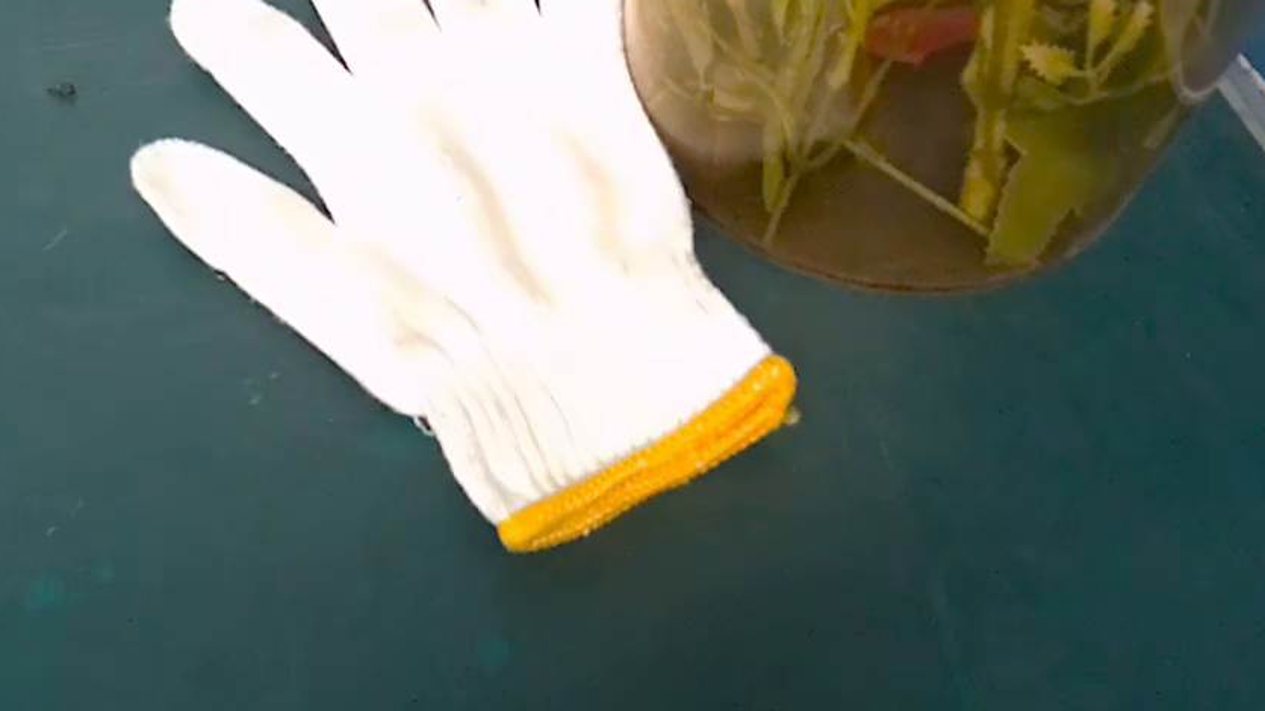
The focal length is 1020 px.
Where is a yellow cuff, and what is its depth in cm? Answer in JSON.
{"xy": [749, 412], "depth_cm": 23.6}
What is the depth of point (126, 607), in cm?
22.8
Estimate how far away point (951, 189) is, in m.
0.238
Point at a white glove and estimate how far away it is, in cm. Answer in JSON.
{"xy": [497, 285], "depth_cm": 26.2}
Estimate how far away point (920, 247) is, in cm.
25.3
